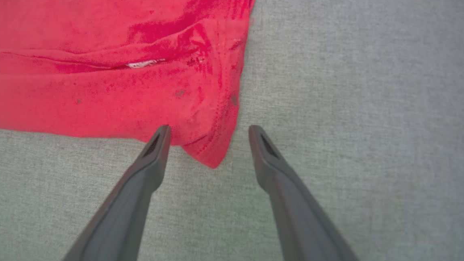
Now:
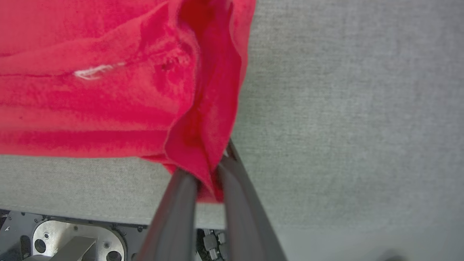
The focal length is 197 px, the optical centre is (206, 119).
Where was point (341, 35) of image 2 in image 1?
[369, 229]
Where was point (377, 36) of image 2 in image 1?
[397, 230]
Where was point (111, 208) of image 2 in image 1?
out of view
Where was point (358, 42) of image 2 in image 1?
[382, 235]
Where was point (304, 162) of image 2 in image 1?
out of view
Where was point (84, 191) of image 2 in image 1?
out of view
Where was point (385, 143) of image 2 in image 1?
out of view
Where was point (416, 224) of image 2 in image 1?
out of view
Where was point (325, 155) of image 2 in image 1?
out of view
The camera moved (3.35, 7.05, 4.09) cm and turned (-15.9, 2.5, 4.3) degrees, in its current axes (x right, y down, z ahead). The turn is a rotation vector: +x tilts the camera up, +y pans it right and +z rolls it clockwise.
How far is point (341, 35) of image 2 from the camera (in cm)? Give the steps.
Same point in image 1: (369, 229)
Lens distortion: too large to triangulate
Depth: about 10.0 cm
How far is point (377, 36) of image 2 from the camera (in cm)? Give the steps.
Same point in image 1: (397, 230)
Lens distortion: too large to triangulate
Depth: about 9.9 cm
